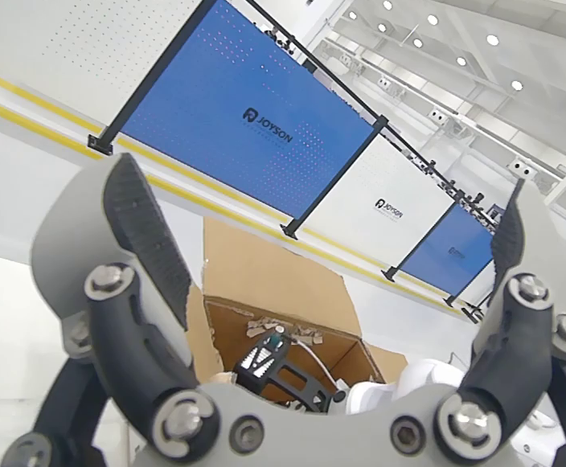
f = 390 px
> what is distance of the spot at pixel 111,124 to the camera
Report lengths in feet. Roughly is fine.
approximately 7 ft
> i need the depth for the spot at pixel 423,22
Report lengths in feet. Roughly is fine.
approximately 33 ft
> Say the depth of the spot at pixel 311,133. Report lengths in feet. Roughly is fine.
approximately 9 ft
